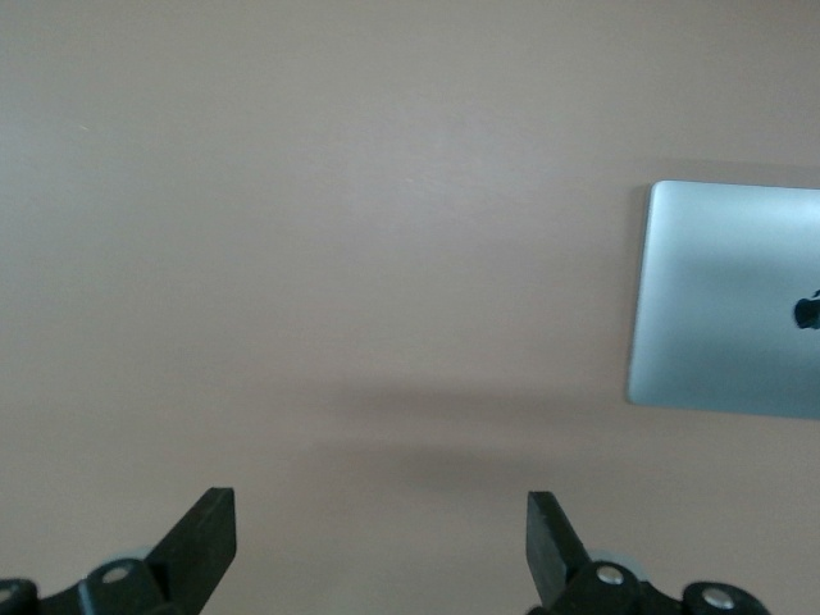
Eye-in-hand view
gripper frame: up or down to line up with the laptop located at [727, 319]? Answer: Up.
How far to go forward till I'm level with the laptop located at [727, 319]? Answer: 11.8 inches.
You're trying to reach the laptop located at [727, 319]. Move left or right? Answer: Right.
